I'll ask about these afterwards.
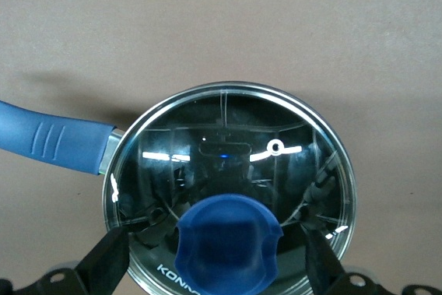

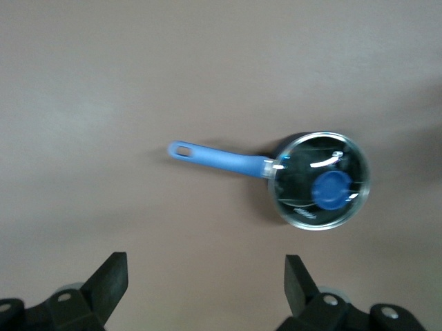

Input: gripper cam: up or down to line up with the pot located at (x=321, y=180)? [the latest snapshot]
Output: up
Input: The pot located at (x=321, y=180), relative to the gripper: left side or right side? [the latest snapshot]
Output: right
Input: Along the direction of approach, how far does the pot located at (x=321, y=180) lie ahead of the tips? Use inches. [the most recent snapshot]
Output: 10
